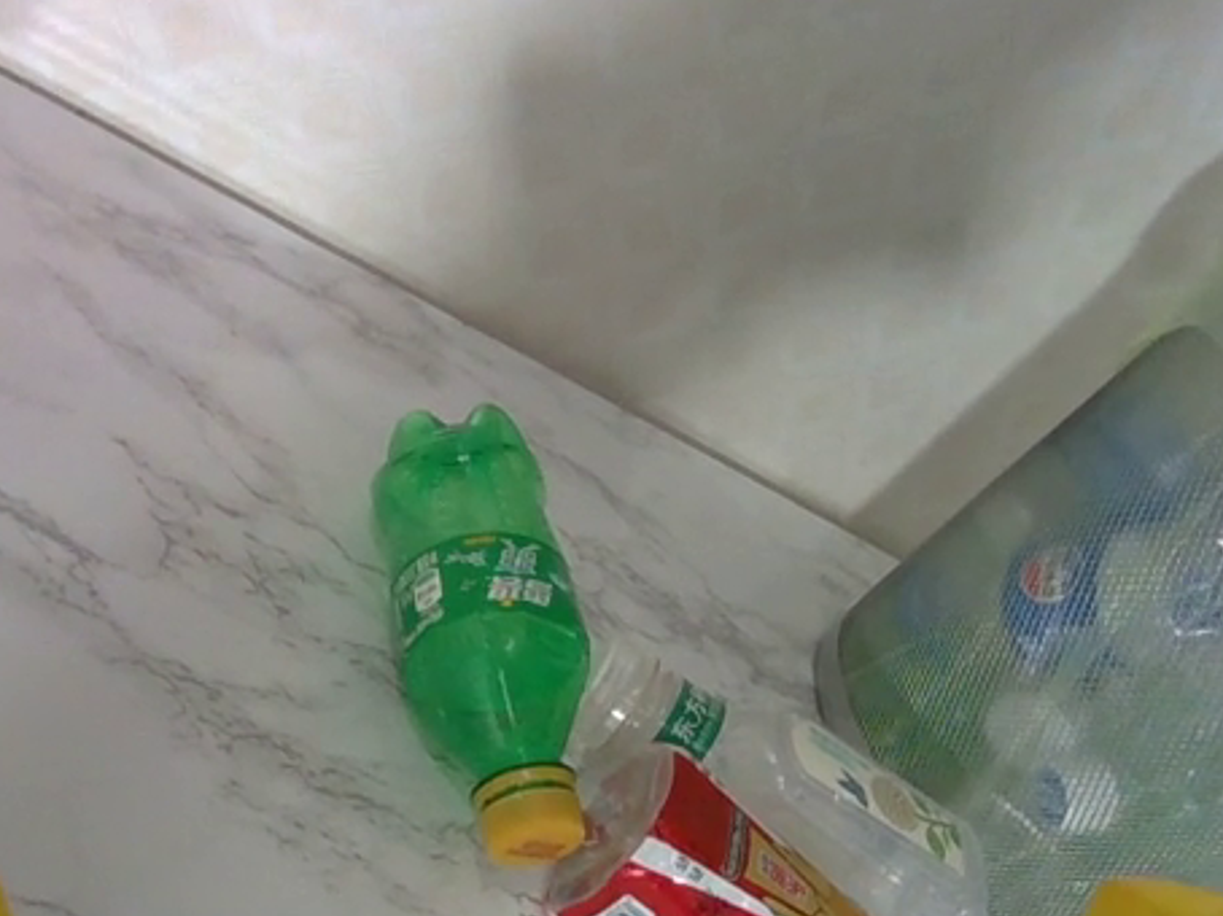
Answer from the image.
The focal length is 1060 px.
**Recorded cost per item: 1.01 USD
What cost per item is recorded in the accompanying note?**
1.01 USD

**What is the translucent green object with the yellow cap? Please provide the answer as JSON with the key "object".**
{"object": "plastic bottle"}

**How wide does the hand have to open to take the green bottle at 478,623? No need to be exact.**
About 6 cm

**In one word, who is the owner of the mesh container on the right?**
Unknown

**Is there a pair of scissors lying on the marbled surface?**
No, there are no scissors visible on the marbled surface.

